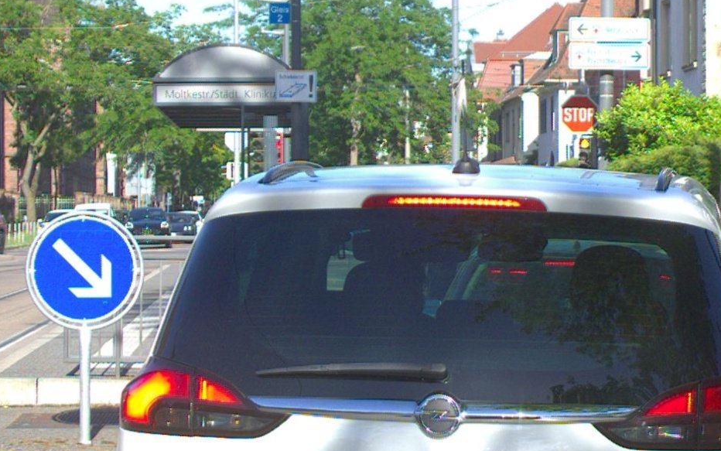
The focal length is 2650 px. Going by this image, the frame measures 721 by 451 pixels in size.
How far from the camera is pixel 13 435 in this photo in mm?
15743

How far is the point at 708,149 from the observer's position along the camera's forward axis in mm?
48132

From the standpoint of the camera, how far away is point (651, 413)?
6.29 meters

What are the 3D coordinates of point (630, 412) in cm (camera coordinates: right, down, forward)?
(63, 44, 620)

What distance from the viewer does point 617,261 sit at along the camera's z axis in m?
6.42

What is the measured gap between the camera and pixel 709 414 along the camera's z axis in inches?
247

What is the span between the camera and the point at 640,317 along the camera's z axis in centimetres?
630

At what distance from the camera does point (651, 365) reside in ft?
20.8

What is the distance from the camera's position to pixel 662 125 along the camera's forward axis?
5654cm

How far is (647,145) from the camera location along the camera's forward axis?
193 ft
